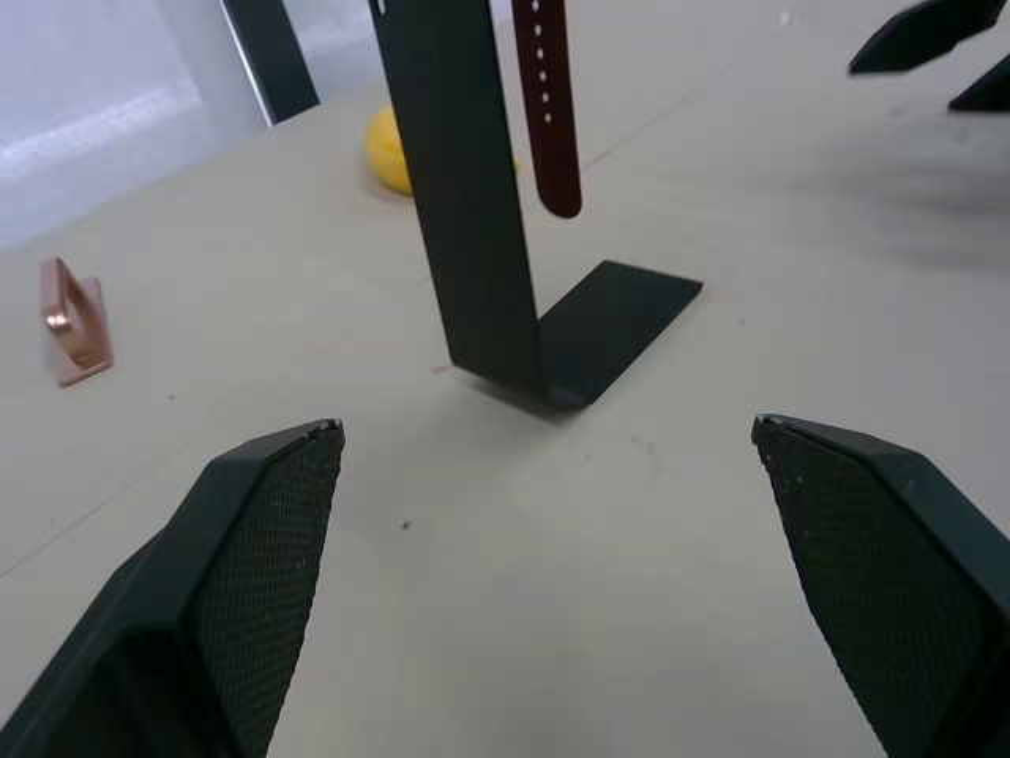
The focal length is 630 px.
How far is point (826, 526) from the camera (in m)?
0.08
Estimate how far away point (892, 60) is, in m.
0.31
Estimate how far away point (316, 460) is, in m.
0.09
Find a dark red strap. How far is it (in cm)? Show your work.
Position in the image: (542, 38)
Edges: (525, 110), (572, 105)
Apparent size = √((572 − 525)² + (110 − 105)²) = 47 px
Real size ≈ 1.6 cm
Depth = focal length × real size / apparent size = 630 × 1.6 / 47 = 21.4 cm
